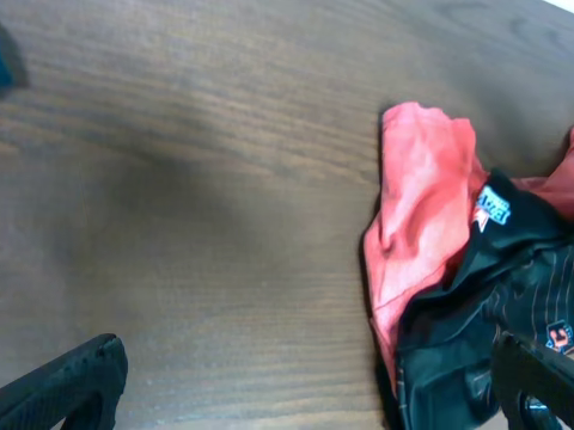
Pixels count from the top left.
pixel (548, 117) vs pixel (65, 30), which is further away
pixel (548, 117)
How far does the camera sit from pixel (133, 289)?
9.4 inches
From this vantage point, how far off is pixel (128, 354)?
9.0 inches
